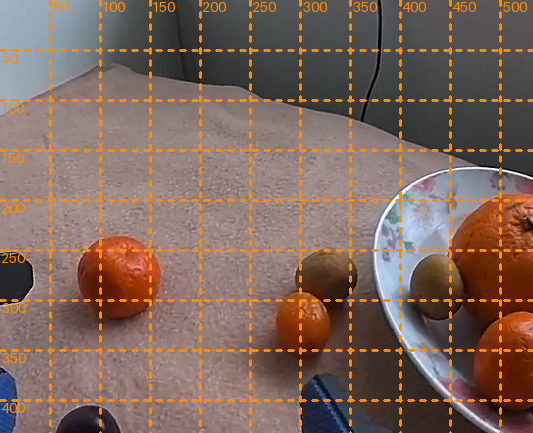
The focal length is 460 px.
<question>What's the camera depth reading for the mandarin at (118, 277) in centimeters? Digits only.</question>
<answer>20.3</answer>
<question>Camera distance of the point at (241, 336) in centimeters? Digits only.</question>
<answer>21.1</answer>
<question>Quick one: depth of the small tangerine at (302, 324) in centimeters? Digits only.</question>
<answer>19.5</answer>
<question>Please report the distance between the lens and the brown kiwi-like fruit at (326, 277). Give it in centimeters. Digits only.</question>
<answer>21.5</answer>
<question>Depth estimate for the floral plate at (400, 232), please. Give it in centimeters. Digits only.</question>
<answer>23.0</answer>
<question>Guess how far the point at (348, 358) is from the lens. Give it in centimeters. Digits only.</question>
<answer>20.3</answer>
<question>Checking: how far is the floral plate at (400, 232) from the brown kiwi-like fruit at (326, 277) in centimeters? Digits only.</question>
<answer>4.8</answer>
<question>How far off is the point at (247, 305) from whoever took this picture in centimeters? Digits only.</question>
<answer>22.6</answer>
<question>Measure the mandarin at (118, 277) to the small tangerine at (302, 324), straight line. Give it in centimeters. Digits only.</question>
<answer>8.6</answer>
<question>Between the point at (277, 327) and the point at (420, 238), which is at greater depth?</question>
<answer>point at (420, 238)</answer>
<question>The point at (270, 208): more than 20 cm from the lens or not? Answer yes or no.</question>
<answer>Yes</answer>
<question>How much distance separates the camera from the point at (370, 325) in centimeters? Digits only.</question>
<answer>21.7</answer>
